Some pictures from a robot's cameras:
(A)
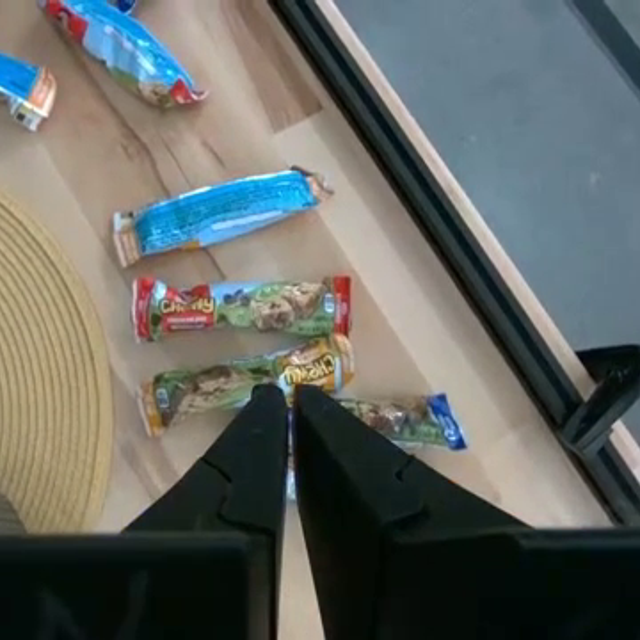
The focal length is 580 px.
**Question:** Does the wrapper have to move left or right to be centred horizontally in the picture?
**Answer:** Right.

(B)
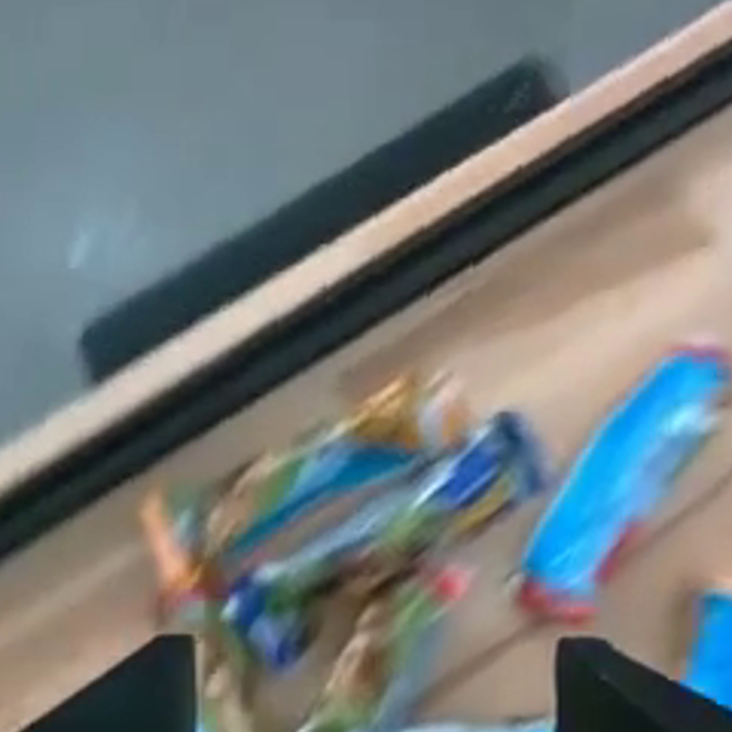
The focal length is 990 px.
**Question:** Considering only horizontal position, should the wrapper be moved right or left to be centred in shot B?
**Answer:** Left.

